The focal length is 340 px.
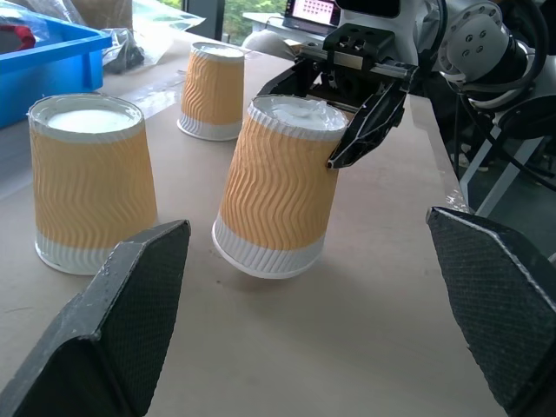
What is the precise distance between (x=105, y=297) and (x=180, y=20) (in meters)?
0.676

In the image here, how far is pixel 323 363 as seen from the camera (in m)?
0.182

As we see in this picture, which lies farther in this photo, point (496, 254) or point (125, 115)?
point (125, 115)

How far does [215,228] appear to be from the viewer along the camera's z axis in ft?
0.690

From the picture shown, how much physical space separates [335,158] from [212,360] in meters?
0.119

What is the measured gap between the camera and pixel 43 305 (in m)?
0.176

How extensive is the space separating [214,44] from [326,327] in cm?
30.2

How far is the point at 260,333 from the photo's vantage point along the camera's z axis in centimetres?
19.0

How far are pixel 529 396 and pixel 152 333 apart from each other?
0.244 feet

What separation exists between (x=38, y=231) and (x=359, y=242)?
21.7 cm

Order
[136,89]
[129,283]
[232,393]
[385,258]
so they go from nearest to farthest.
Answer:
[129,283] → [232,393] → [385,258] → [136,89]

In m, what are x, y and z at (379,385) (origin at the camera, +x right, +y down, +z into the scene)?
(0.052, 0.091, 0.178)

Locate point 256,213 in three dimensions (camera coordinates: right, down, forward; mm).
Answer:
(-12, 2, 183)

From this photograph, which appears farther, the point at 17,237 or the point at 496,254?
the point at 17,237

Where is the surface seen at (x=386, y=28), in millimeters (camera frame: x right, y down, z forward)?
(67, -113, 211)

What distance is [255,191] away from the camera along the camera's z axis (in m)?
0.180

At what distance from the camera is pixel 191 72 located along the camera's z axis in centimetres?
33.9

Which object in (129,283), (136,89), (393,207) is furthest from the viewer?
(136,89)

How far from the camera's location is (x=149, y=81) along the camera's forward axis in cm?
47.2

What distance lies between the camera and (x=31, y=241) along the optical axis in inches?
8.21

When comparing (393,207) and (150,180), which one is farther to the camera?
(393,207)

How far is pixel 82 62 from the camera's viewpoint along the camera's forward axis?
14.35 inches

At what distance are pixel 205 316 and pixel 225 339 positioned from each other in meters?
0.018
